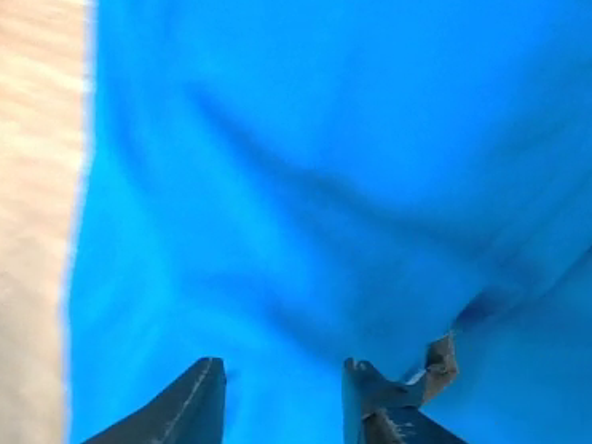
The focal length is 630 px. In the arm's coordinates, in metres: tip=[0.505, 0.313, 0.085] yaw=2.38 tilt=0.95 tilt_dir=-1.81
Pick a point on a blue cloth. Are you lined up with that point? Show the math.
Blue cloth: at (383, 130)
Spot straight below the gripper: (368, 346)
Offset right in the picture: about 0.005 m
Offset up in the picture: about 0.063 m
Picture right, in the arm's axes = (cos(yaw), sin(yaw)) = (cos(2.38), sin(2.38)) = (-0.724, 0.690)
Picture up, in the arm's axes = (-sin(yaw), cos(yaw)) = (-0.690, -0.724)
Move = offset right * picture right + offset up * picture up = 0.005 * (-0.724, 0.690) + 0.063 * (-0.690, -0.724) = (-0.047, -0.042) m
Target = tip + move = (0.505, 0.313) + (-0.047, -0.042) = (0.458, 0.271) m
Distance to move = sqrt((-0.047)^2 + (-0.042)^2) = 0.063 m
Lined up (within 0.02 m)? 0.063 >= 0.02, so no
